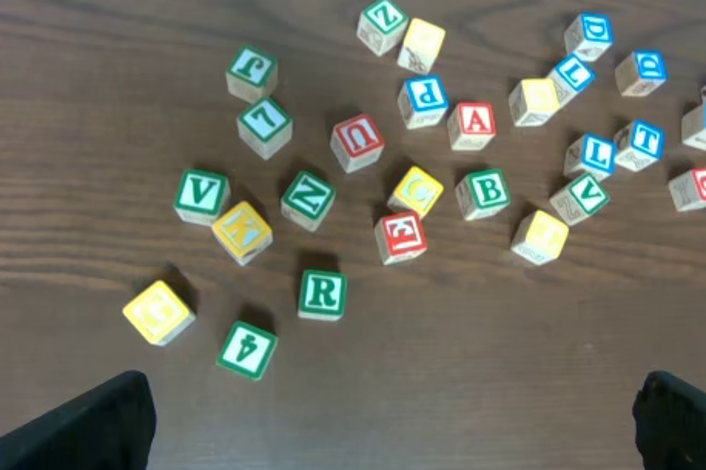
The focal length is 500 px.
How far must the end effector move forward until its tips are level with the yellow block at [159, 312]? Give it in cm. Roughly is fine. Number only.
19
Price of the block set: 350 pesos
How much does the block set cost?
The block set costs 350 pesos.
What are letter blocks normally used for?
They are normally used by children for playing and learning letters.
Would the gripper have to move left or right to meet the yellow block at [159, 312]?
left
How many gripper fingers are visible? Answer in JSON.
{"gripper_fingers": 2}
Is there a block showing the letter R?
Yes, a green-framed block shows the letter R.
